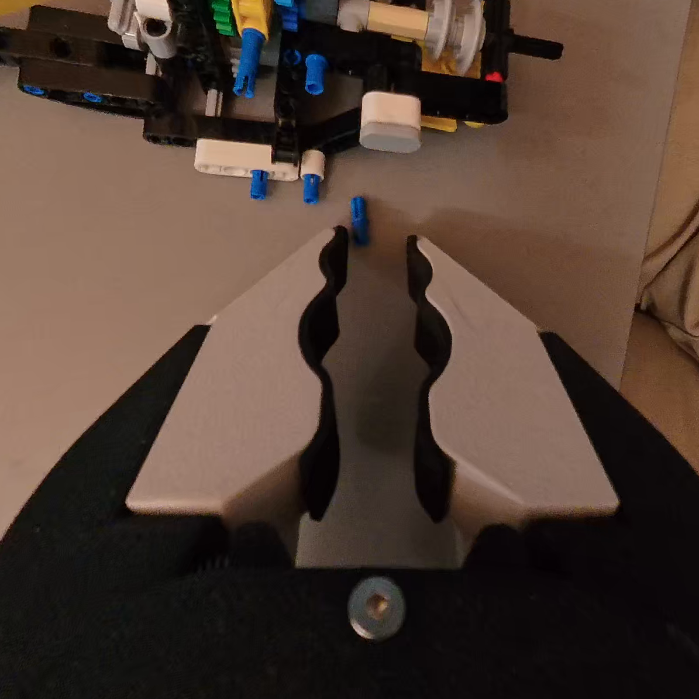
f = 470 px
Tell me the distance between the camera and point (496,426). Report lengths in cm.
7.6 centimeters

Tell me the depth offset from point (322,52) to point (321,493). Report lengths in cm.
-3.5 centimeters

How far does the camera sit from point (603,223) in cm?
15.6 centimeters

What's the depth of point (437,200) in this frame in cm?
15.3 centimeters

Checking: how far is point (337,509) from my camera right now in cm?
15.1 centimeters

